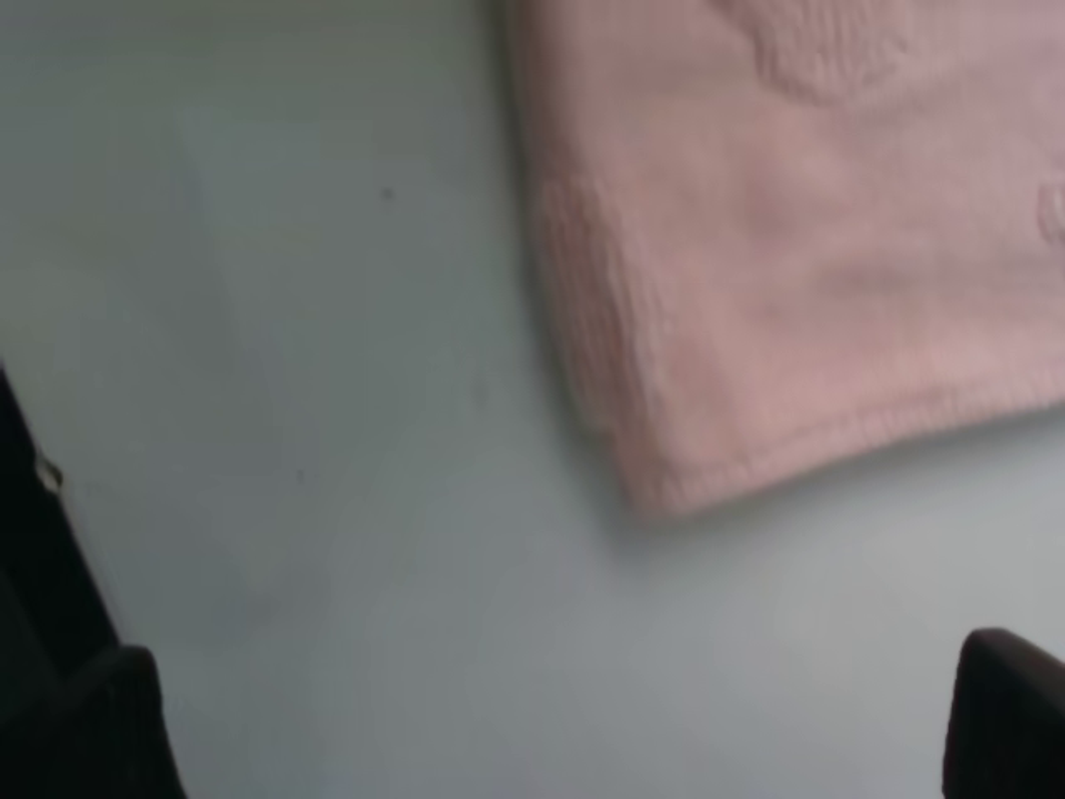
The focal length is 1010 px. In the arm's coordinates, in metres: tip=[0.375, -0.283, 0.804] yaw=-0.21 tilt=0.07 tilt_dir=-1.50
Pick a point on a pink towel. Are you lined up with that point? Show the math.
Pink towel: at (801, 198)
Spot straight below the gripper: (535, 437)
Error right in the image ≈ 0.040 m
Error up in the image ≈ 0.040 m
Image right, in the arm's axes = (cos(yaw), sin(yaw)) = (cos(-0.21), sin(-0.21)) = (0.978, -0.208)
Image up, in the arm's axes = (-sin(yaw), cos(yaw)) = (0.208, 0.978)
Move = error right · image right + error up · image up = 0.040 · (0.978, -0.208) + 0.040 · (0.208, 0.978) = (0.047, 0.031) m
Goal = tip + move = (0.375, -0.283) + (0.047, 0.031) = (0.422, -0.252) m
Distance to move = √(0.047² + 0.031²) = 0.056 m
Lined up (within 0.02 m)? 0.056 ≥ 0.02, so no
